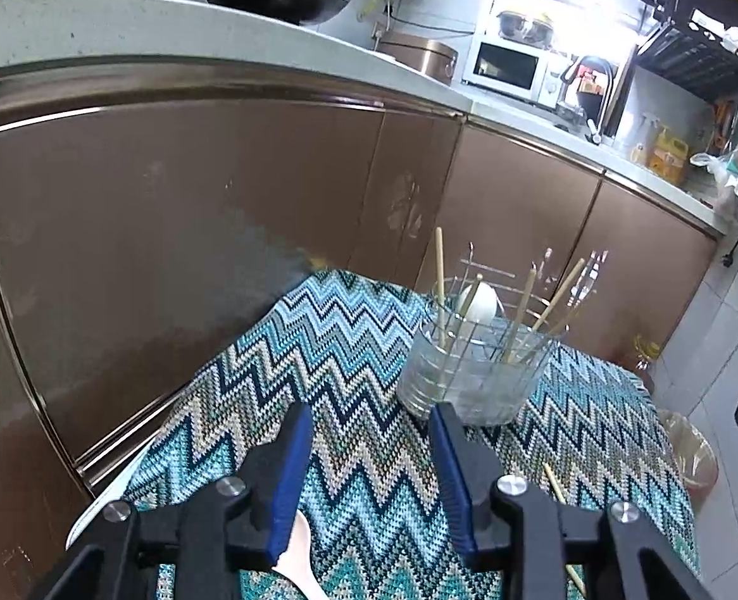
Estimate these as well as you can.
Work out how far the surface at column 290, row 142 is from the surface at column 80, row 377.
0.317 m
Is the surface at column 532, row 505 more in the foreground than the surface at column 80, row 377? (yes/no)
yes
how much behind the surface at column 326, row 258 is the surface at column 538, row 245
0.491 m
